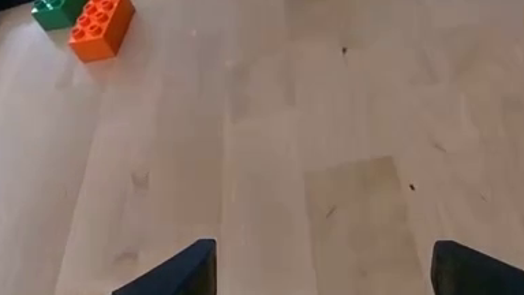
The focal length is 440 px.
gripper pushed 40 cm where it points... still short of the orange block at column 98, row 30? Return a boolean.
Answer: False
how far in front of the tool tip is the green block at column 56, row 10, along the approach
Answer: About 12.4 in.
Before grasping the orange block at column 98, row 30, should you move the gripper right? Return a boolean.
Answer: False
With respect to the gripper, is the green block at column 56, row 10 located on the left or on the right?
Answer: Left.
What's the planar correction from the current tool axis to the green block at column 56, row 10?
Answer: Left 8.3 in, then up 2.8 in.
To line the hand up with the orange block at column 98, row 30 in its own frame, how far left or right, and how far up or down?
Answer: Left 6.1 in, then up 2.2 in.
